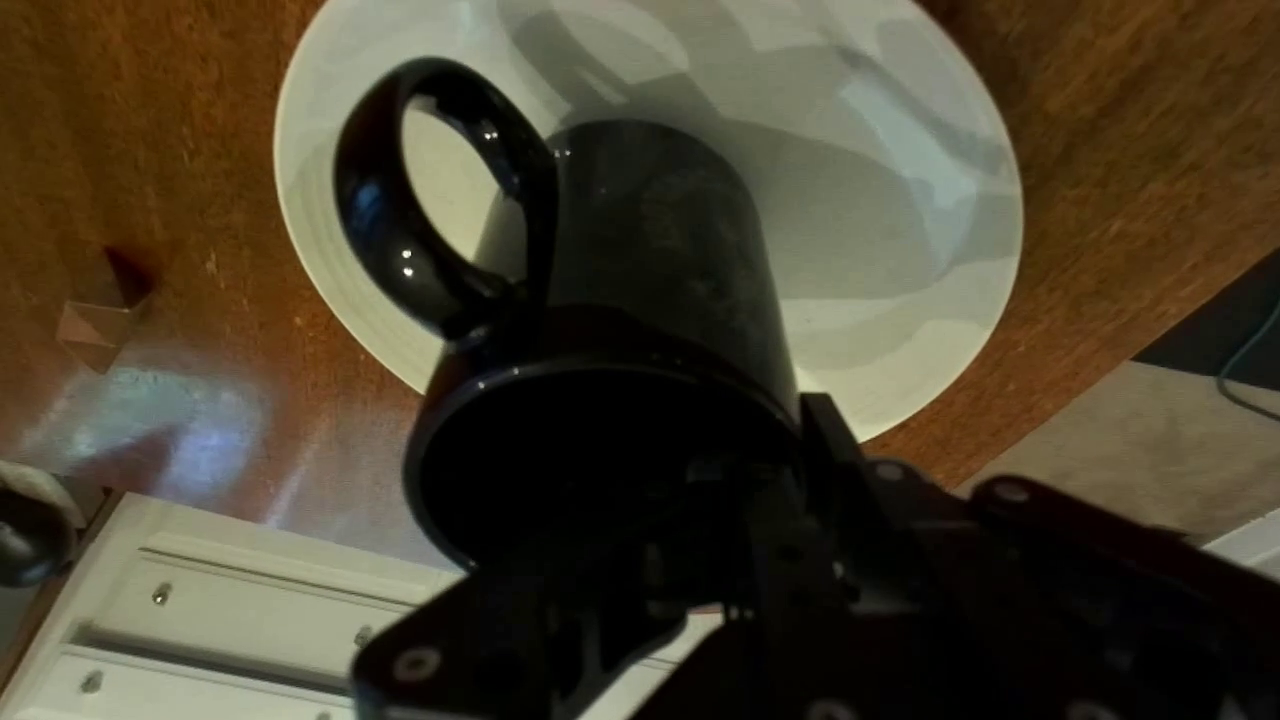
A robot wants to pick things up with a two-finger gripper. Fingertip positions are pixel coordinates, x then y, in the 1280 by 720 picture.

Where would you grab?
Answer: [[55, 280], [166, 334]]

